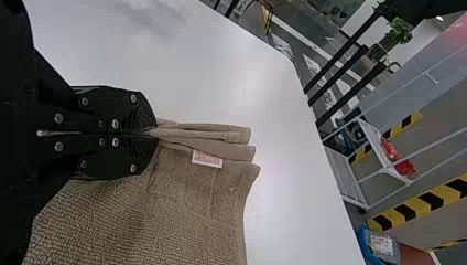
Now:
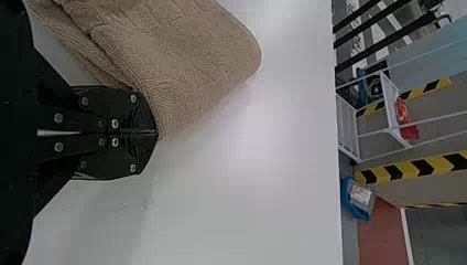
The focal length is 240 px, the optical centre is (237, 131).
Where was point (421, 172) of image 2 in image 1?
[432, 206]
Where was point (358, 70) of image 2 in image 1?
[337, 120]
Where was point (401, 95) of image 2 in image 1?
[383, 135]
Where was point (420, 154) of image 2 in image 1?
[423, 187]
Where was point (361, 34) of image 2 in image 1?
[330, 90]
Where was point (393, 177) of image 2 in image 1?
[407, 217]
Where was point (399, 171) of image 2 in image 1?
[411, 210]
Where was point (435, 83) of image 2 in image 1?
[409, 118]
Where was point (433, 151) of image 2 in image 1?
[434, 182]
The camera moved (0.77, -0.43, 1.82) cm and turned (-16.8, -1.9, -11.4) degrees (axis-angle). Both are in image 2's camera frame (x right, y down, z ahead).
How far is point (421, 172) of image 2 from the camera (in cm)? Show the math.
Match in image 1: (432, 206)
Lens distortion: small
Corrected for the turn = (432, 206) rotated by (16.8, 1.9, 11.4) degrees = (420, 170)
Disparity in y = 170 - 172 = -2 px, too small to triangulate
Depth by eye ≈ 170.3 cm
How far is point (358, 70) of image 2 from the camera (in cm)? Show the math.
Match in image 1: (337, 120)
Lens distortion: small
Corrected for the turn = (337, 120) rotated by (16.8, 1.9, 11.4) degrees = (359, 69)
Disparity in x = 359 - 358 = 1 px, too small to triangulate
Depth by eye ≈ 256.8 cm
